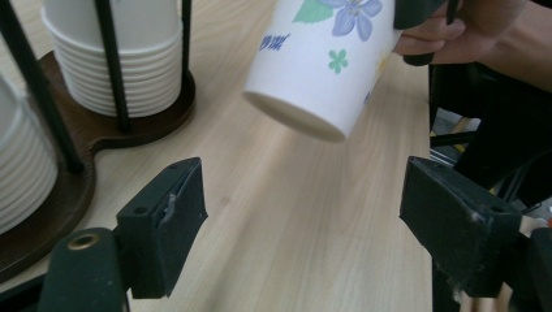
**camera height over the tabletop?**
about 168 mm

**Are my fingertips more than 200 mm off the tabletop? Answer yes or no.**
no

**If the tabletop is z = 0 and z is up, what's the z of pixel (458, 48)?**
about 88 mm

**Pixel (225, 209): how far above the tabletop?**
about 0 mm

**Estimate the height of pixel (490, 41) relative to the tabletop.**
about 97 mm

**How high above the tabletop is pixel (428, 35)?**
about 100 mm

